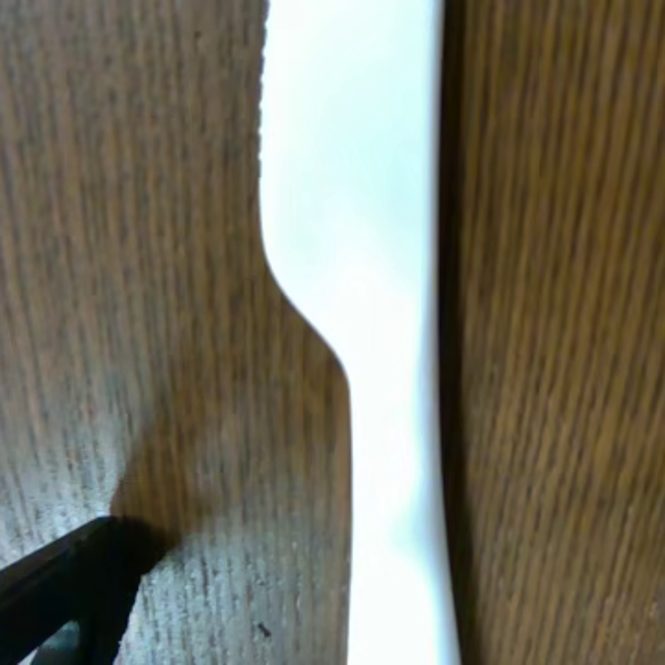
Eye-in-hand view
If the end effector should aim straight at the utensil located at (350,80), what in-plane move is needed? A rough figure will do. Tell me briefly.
8mm to the left and 68mm up.
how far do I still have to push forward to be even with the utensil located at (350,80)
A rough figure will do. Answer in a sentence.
The utensil located at (350,80) is 10mm ahead.
